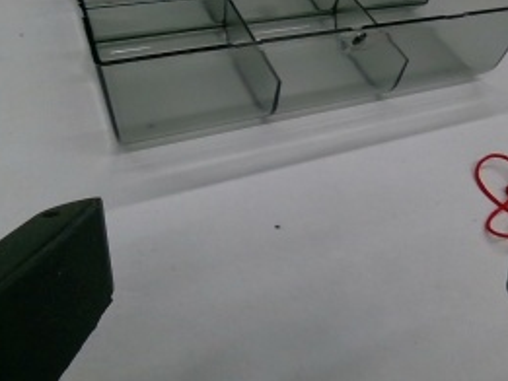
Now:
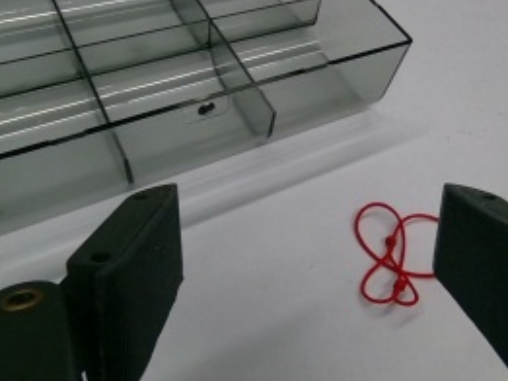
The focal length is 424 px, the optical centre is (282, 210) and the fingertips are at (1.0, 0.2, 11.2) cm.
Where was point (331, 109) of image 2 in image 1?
[443, 75]
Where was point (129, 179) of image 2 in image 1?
[271, 110]
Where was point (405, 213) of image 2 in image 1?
out of view
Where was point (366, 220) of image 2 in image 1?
[486, 170]
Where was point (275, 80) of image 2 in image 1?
[417, 22]
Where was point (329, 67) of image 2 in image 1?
[465, 17]
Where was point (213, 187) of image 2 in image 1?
[340, 129]
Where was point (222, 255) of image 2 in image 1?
[352, 186]
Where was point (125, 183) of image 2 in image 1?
[261, 116]
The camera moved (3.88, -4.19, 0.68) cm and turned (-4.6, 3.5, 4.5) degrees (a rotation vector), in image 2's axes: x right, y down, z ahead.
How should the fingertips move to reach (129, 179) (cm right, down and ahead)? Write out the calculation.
In image 1: (271, 110)
Lens distortion: small
With the camera's turn undone = (271, 110) rotated by (4.6, -3.5, -4.5) degrees = (235, 75)
Disparity in x = 235 - 129 = 106 px
Pixels from centre = 235 - 282 = -47 px
Depth = (focal length * move right - pixels from centre * move ahead) / disparity = (424 * 3.88 - (-47) * 0.68) / 106 = (1645.12 - (-31.96)) / 106 = 1677.08 / 106 = 15.8 cm
Right of the camera = (x - centre x) * depth / focal length = (129 - 282) * 15.8 / 424 = -5.7 cm
Down from the camera = (y - centre y) * depth / focal length = (179 - 210) * 15.8 / 424 = -1.2 cm
Offset = (right, down, depth) - fingertips = (-5.7, -1.2, 15.8) - (1.0, 0.2, 11.2) = (-6.7, -1.4, 4.6) cm
Would closing now pinch that exact spot? no
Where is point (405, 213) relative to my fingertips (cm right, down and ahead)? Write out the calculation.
In image 1: out of view, so can't triangulate
Estimated depth: about 18.1 cm
Right of the camera = (x - centre x) * depth / focal length = (405 - 282) * 18.1 / 424 = 5.3 cm
Down from the camera = (y - centre y) * depth / focal length = (213 - 210) * 18.1 / 424 = 0.1 cm
Offset = (right, down, depth) - fingertips = (5.3, 0.1, 18.1) - (1.0, 0.2, 11.2) = (4.3, -0.1, 6.9) cm
Would closing now pinch that exact spot? no
